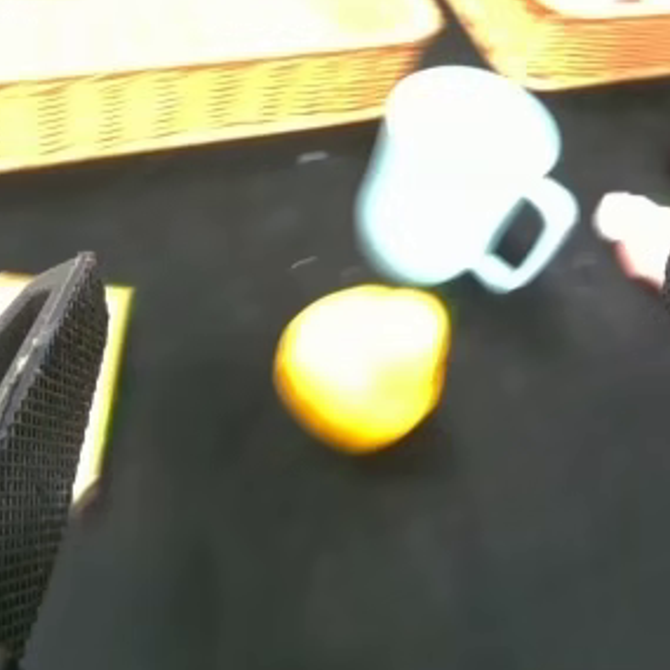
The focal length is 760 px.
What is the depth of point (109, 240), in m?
0.39
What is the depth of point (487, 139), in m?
0.40
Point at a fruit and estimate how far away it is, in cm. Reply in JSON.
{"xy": [363, 351], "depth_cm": 31.7}
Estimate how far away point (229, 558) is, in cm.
31.6
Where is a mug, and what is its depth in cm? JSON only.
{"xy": [466, 146], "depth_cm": 40.7}
